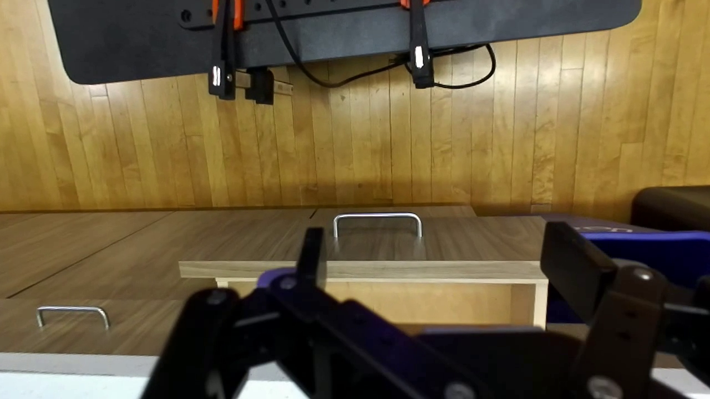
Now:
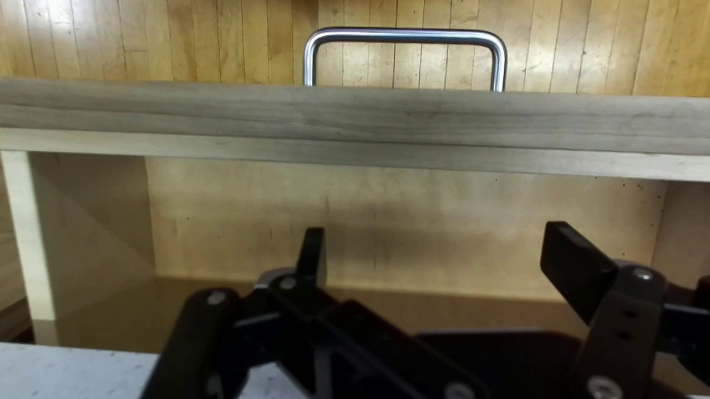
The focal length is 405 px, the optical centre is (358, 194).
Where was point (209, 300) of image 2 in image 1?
on the gripper
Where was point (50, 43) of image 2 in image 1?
[130, 134]
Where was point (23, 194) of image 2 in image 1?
hidden
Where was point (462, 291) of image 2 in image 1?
[419, 321]
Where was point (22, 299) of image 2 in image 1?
hidden
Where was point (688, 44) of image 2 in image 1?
[617, 104]
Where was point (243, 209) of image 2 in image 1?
hidden
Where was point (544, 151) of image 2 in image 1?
[423, 279]
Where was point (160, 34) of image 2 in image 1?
[212, 122]
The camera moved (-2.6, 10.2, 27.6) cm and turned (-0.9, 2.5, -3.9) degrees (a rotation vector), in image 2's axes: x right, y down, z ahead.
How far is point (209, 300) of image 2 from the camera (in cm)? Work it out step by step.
Same point in image 1: it moves with the camera, so can't triangulate
Estimated depth ≈ 10.6 cm
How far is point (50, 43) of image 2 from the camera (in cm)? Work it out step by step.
Same point in image 1: (130, 134)
Lens distortion: small
With the camera's turn undone = (130, 134) rotated by (0.9, -2.5, 3.9) degrees = (110, 109)
Disparity in y = 109 - 43 = 66 px
Pixels from centre = 109 - 194 = -85 px
Depth = (focal length × move down - pixels from centre × move ahead) / disparity = (405 × 10.2 - (-85) × 27.6) / 66 = (4131 - (-2346)) / 66 = 6477 / 66 = 98.1 cm
